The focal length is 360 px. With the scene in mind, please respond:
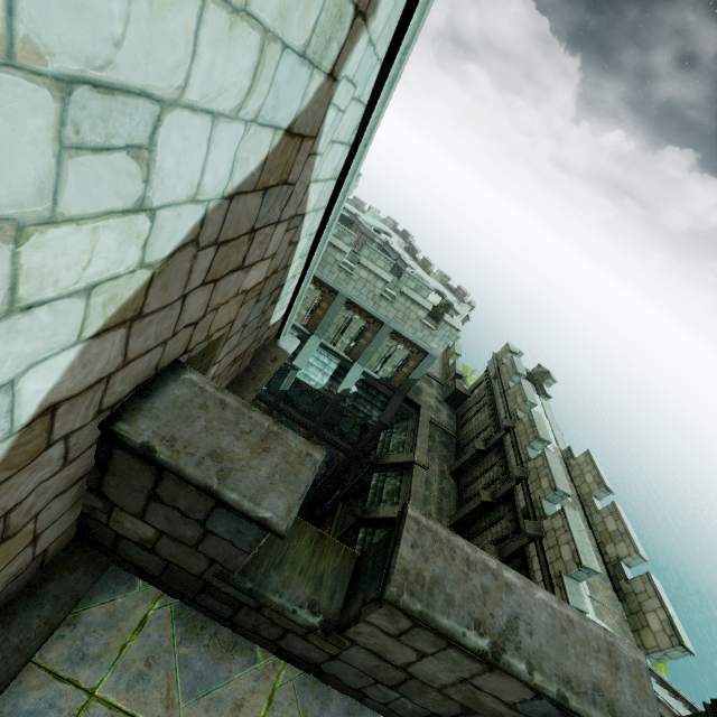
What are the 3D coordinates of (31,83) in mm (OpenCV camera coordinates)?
(-733, -617, 805)

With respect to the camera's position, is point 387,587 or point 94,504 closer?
point 387,587

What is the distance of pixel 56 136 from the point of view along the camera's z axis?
0.92 meters

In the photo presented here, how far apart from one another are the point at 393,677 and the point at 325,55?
425 centimetres

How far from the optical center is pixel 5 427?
54.2 inches

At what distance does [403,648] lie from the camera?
8.46 feet

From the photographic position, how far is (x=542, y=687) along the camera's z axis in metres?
2.38

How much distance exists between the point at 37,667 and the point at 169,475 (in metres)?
1.63

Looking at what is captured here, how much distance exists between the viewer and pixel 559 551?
1197 cm

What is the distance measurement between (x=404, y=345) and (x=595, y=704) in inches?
765

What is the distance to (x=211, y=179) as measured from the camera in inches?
64.5

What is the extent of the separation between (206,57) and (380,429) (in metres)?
22.6

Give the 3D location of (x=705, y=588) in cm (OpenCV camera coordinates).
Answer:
(7514, 4989, 7769)

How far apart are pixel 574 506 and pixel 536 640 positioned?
16.4 metres

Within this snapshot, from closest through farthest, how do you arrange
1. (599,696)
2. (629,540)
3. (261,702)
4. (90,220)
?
(90,220)
(599,696)
(261,702)
(629,540)

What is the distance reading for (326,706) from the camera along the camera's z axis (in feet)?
9.95

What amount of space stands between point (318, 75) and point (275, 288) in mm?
2293

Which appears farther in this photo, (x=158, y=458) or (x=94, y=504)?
(x=94, y=504)

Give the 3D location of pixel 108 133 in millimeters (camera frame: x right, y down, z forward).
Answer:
(-725, -650, 1038)

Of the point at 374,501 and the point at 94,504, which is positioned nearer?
the point at 94,504

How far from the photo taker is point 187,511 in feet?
7.78

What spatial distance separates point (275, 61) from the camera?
5.07ft

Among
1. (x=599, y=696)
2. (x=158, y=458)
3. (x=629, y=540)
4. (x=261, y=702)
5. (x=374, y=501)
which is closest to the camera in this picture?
(x=158, y=458)
